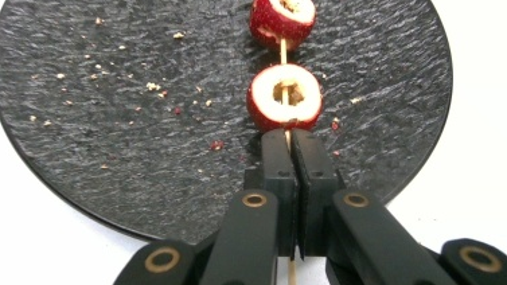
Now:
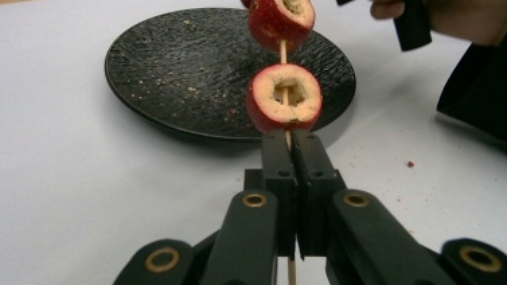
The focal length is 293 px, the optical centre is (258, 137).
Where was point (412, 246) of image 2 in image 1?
on the gripper
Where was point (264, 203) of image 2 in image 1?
on the gripper
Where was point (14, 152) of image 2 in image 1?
out of view
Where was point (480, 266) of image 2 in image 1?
on the gripper
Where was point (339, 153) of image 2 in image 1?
hidden
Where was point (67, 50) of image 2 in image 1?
out of view
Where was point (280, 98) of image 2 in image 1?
moved
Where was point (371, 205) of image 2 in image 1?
on the gripper
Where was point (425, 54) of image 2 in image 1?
out of view
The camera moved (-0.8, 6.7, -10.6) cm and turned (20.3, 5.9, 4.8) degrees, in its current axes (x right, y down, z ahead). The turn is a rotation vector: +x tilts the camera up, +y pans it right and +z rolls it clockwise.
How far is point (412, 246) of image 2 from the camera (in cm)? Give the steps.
Match in image 1: it moves with the camera, so can't triangulate
Estimated depth ≈ 5.3 cm
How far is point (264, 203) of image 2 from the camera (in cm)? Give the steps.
Match in image 1: it moves with the camera, so can't triangulate
Estimated depth ≈ 6.9 cm
